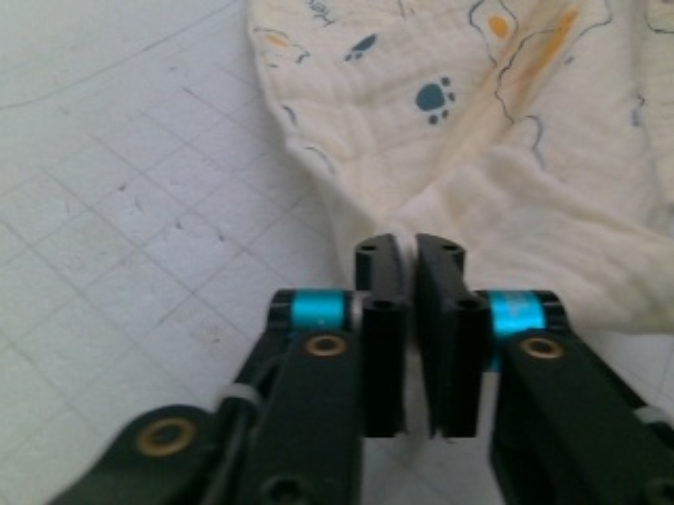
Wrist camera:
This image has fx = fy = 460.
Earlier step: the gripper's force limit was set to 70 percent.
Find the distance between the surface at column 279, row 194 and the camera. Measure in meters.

0.156 m

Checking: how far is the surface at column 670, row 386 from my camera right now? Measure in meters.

0.124 m

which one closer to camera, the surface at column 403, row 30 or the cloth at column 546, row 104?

the cloth at column 546, row 104

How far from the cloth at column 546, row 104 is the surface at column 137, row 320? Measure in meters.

0.153 m

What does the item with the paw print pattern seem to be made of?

It seems to be made of soft, thin woven fabric, like cotton gauze.

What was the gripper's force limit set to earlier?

70 percent

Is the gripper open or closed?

The gripper is closed or very nearly closed, with its fingers close together.

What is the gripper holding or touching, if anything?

It appears to be pinching the edge of a cream cloth between its fingers.

